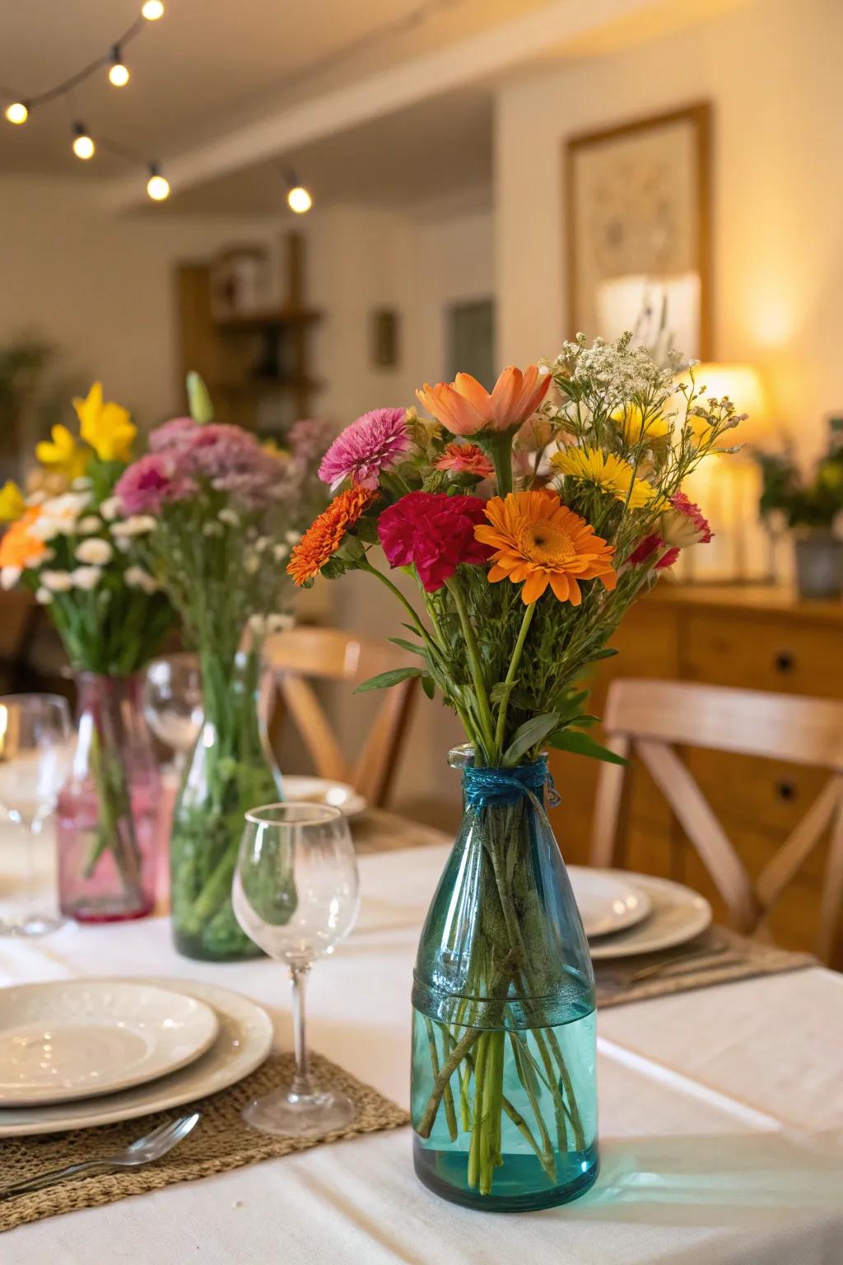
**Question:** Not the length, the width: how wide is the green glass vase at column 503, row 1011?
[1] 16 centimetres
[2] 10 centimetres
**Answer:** 2

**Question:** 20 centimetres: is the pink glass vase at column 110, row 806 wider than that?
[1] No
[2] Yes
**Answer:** 1

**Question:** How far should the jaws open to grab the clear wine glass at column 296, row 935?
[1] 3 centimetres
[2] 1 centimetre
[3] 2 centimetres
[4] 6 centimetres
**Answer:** 4

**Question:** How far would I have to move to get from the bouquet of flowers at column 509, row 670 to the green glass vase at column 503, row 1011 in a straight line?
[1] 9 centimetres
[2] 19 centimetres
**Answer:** 2

